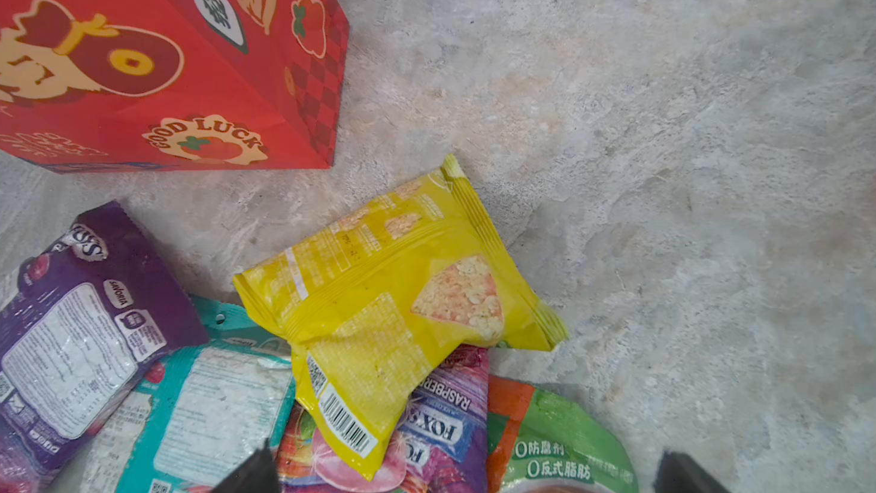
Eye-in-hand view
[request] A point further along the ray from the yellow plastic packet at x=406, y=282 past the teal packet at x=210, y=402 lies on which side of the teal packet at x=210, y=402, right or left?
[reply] Left
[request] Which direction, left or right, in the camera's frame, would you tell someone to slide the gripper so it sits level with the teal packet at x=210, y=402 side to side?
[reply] Left
